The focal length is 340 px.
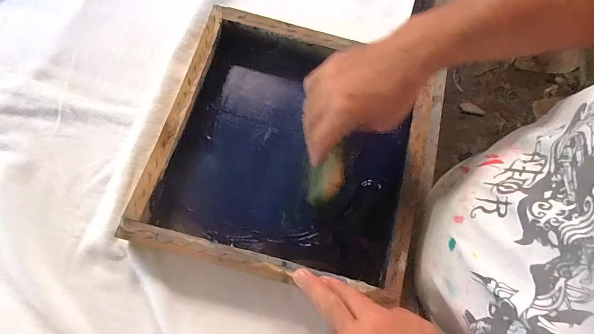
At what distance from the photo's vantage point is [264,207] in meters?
0.459

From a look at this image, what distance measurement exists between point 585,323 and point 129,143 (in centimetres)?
49.0

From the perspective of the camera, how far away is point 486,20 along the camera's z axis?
0.307 meters

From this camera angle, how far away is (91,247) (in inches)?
16.67

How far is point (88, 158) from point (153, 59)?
17.0 centimetres

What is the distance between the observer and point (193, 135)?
48.1 centimetres

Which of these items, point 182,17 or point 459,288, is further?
point 182,17

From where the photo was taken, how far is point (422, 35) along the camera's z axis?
318 mm

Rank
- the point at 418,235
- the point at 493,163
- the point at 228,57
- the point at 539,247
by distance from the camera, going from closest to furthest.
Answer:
the point at 539,247
the point at 493,163
the point at 418,235
the point at 228,57

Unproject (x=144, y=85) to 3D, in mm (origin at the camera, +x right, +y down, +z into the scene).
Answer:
(-220, -118, 496)

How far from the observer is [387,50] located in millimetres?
328

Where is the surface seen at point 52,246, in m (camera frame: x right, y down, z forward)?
(-0.299, 0.096, 0.431)

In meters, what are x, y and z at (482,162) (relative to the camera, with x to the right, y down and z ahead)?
(0.202, -0.006, 0.371)

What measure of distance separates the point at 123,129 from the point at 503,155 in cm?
47.1

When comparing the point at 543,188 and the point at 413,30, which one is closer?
the point at 543,188

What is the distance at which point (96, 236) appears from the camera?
0.426m

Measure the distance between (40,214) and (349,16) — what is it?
0.520m

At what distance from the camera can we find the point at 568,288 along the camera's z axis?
23.7 centimetres

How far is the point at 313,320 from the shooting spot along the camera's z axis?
0.417 metres

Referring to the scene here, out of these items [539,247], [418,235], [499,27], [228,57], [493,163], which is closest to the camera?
[539,247]

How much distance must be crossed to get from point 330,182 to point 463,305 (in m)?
0.167

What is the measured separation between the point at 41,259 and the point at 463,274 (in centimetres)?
47.6

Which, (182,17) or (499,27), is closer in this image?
(499,27)
